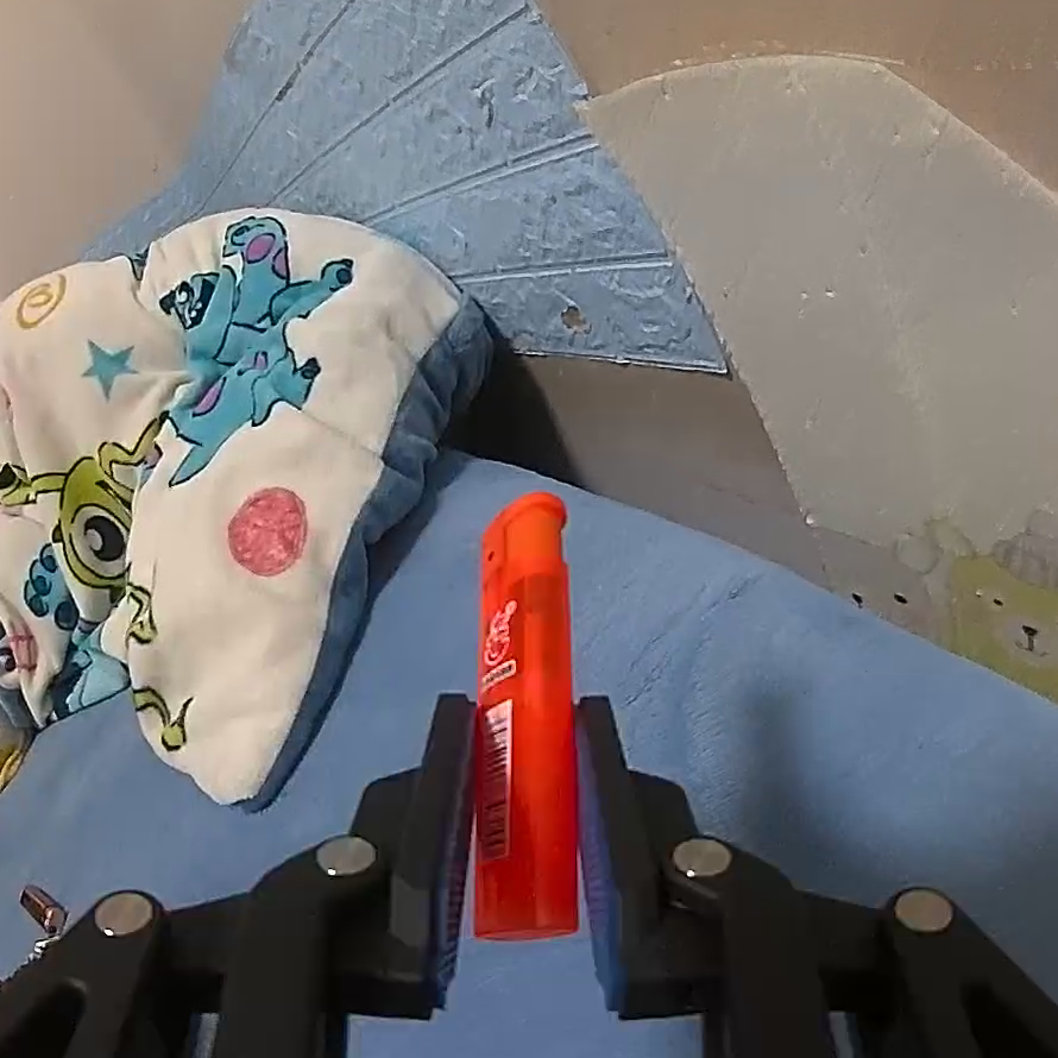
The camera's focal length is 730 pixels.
How wide is the translucent orange lighter at (522,653), so I know how far to open the claw?

0.6in

The translucent orange lighter at (522,653) or the cartoon-print blanket at (58,534), which one's closer?

The translucent orange lighter

Estimate the distance from the camera to the blue sheet at (890,772).

7.5in

